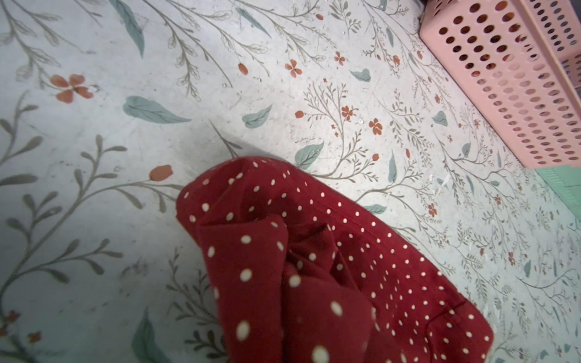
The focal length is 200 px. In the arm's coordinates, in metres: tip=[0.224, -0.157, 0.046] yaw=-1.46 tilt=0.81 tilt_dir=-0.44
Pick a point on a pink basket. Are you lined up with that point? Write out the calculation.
Pink basket: at (503, 46)
Going straight down, the gripper lands at: (263, 279)
Error right in the picture ≈ 0.259 m
Error up in the picture ≈ 0.218 m
Picture right, in the arm's axes = (cos(yaw), sin(yaw)) = (cos(-1.46), sin(-1.46)) = (0.111, -0.994)
Picture up, in the arm's axes = (-sin(yaw), cos(yaw)) = (0.994, 0.111)
Move = error right × picture right + error up × picture up = 0.259 × (0.111, -0.994) + 0.218 × (0.994, 0.111) = (0.245, -0.233) m
Target = tip + move = (0.224, -0.157) + (0.245, -0.233) = (0.469, -0.390) m
Distance to move = √(0.245² + (-0.233)²) = 0.338 m
Lined up (within 0.02 m)? 0.338 ≥ 0.02, so no
